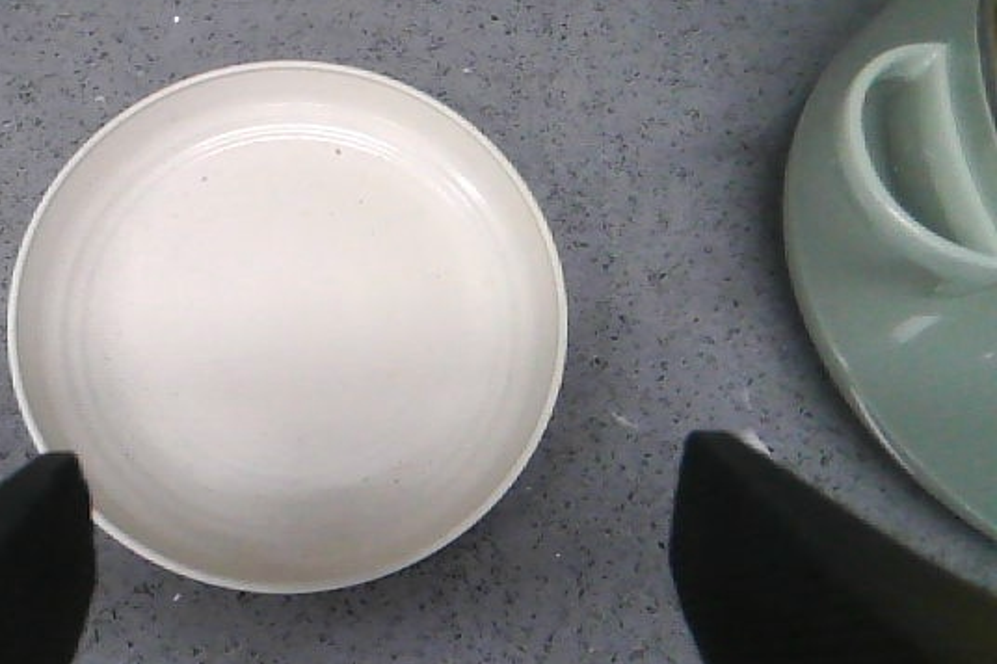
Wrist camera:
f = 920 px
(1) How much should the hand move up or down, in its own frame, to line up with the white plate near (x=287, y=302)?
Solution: down 6.8 cm
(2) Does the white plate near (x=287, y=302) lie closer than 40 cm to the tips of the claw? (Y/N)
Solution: Y
